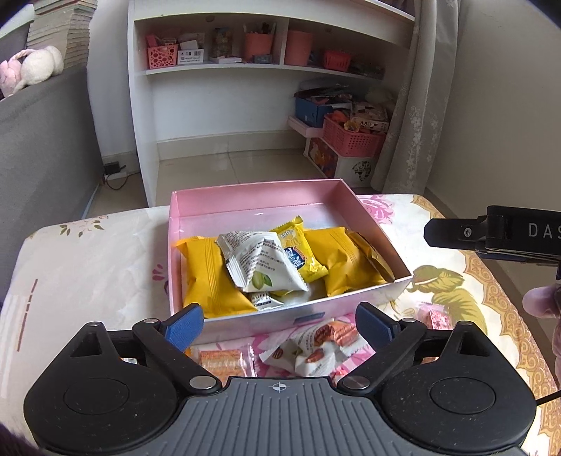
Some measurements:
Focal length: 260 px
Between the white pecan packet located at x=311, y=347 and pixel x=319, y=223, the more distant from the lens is pixel x=319, y=223.
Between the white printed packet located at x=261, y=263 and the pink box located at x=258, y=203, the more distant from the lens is the pink box.
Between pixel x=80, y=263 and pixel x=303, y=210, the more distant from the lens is pixel x=303, y=210.
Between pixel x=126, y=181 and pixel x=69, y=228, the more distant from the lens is pixel x=126, y=181.
